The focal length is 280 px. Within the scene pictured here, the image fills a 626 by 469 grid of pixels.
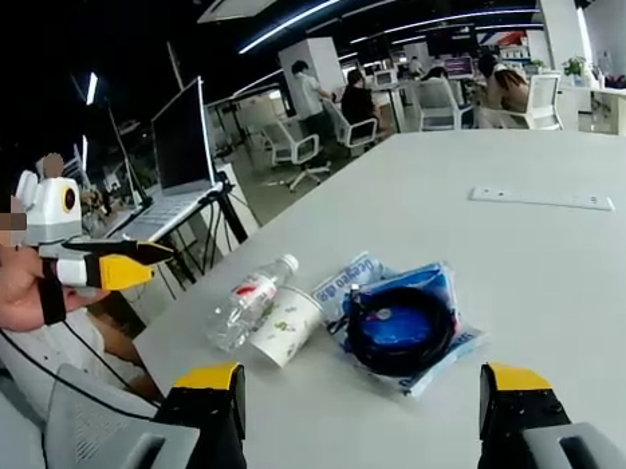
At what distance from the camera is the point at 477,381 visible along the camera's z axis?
199 mm

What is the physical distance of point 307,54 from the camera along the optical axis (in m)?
4.665

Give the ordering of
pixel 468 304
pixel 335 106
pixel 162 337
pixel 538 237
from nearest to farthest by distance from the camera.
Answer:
pixel 468 304
pixel 538 237
pixel 162 337
pixel 335 106

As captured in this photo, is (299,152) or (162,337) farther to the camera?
(299,152)

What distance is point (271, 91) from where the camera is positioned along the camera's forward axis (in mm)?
5108

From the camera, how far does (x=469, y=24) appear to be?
86.96 inches

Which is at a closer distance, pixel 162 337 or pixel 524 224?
pixel 524 224

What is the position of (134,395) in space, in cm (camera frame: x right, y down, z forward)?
(-24.1, 20.2, 26.8)

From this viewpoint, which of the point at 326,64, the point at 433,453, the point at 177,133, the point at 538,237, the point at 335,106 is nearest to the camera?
the point at 433,453

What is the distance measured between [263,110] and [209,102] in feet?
3.903

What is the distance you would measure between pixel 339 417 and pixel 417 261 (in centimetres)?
24.1

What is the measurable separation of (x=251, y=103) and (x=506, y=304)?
5.453 m

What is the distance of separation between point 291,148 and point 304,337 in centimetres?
297.0

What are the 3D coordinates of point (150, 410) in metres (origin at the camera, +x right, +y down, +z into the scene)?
(-0.217, 0.217, 0.265)

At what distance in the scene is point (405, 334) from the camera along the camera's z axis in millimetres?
261

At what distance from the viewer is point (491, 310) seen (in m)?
0.259

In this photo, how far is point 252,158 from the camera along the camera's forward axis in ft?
15.738

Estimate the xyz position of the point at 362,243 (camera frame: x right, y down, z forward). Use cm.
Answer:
(8.4, 1.5, 47.3)

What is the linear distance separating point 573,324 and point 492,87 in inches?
99.23

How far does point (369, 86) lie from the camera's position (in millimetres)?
3273

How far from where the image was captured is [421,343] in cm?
24.3

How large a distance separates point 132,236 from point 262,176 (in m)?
3.997

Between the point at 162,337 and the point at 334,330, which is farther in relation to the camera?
the point at 162,337
